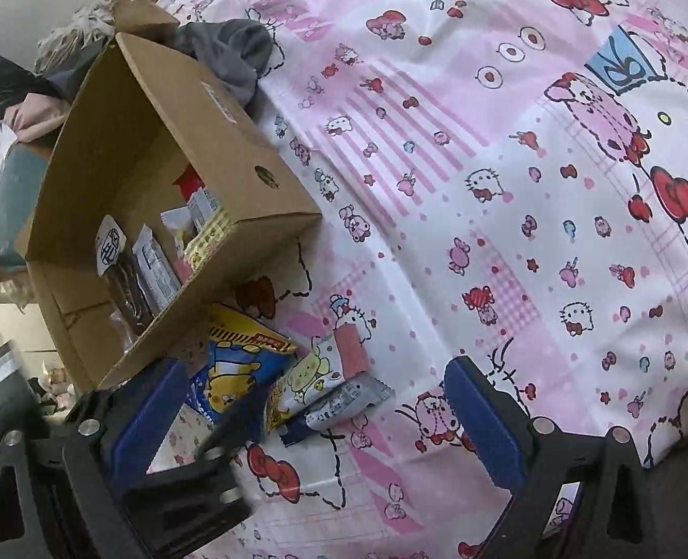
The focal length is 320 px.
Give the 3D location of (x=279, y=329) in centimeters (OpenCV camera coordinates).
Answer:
(-4.6, 3.6, 22.5)

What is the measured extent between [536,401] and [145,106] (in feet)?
1.153

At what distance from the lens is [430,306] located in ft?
0.551

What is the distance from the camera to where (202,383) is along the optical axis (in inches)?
7.78

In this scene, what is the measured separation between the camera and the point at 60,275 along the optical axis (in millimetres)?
261

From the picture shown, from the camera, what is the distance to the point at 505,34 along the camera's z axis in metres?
0.132

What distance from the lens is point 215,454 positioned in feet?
0.439

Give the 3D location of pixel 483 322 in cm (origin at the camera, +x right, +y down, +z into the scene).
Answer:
(7.2, 2.2, 15.3)

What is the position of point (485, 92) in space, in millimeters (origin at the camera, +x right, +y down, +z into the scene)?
(83, -104, 145)

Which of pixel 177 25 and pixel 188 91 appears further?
pixel 177 25

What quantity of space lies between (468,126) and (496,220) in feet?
0.181

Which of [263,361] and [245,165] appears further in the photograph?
[263,361]

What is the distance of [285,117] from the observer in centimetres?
22.5

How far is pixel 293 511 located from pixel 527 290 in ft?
0.747

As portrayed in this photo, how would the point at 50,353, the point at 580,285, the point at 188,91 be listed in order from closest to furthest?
the point at 580,285 → the point at 188,91 → the point at 50,353

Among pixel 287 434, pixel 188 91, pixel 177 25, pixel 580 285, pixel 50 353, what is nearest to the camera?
pixel 580 285

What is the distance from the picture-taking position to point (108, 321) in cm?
29.6

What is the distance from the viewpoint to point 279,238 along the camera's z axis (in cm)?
19.5

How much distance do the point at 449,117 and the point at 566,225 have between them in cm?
8.8

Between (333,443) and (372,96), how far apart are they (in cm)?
23.2

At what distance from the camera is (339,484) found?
187 mm

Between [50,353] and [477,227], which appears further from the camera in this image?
[50,353]

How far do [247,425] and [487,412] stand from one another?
13.2 cm
